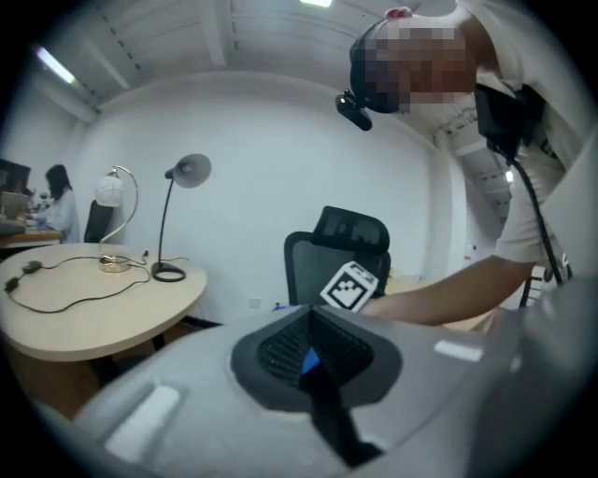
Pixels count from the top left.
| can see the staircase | no |
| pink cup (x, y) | pink cup not found |
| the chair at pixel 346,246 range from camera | 0.47 m |
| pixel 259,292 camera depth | 1.05 m |
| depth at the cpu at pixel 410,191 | no cpu in view |
